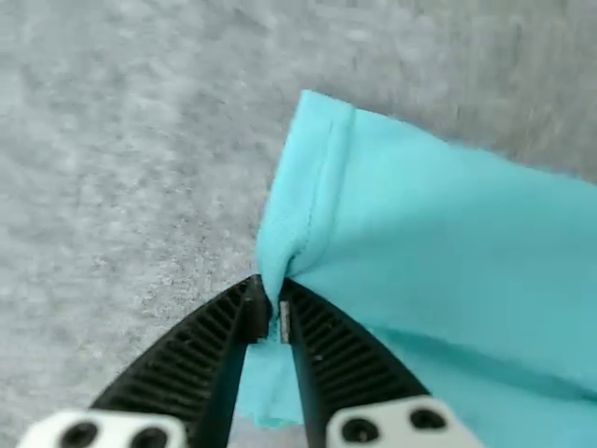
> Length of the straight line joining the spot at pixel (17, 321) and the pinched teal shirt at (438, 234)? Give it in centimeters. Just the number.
16.7
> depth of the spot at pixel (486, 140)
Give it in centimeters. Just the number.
15.6
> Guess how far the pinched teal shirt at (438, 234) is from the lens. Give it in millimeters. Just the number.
146
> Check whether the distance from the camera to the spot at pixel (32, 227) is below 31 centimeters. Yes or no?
Yes
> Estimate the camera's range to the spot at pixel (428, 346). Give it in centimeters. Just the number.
15.3
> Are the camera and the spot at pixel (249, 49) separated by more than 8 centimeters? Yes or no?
Yes
